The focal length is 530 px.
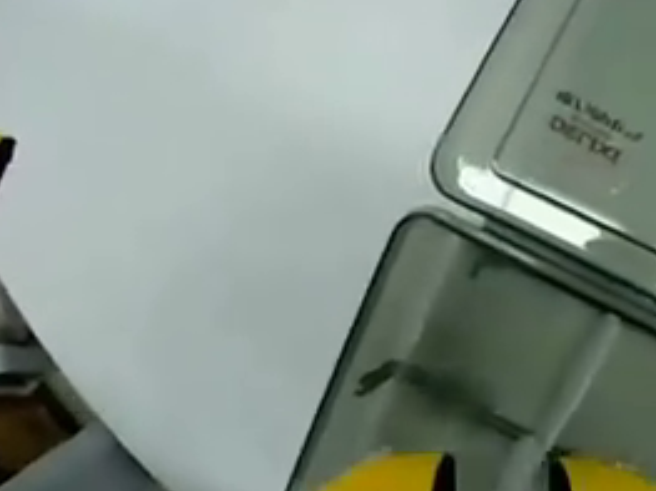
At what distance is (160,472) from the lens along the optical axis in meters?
0.250

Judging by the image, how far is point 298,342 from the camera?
19.7 centimetres

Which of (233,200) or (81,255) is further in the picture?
(81,255)

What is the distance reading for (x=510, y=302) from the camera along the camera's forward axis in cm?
15.4

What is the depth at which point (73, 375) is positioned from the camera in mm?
290

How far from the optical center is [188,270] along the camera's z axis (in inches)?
8.96

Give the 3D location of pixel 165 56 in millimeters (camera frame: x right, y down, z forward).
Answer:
(-84, -88, 238)

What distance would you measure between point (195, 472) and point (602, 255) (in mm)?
211

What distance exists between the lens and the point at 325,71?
189 millimetres

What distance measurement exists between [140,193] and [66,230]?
0.261ft

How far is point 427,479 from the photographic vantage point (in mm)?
88

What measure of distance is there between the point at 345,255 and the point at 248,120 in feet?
0.229

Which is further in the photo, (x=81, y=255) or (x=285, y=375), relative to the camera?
(x=81, y=255)

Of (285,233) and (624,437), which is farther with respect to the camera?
(285,233)

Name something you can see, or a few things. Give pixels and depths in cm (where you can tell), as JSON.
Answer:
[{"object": "box", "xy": [430, 337], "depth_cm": 16.8}, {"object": "thin clear divider", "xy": [532, 417]}]

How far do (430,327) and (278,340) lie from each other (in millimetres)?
64

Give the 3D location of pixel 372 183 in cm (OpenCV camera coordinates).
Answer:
(1.5, -2.1, 17.9)

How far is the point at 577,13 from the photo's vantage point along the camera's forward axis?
11.7 cm
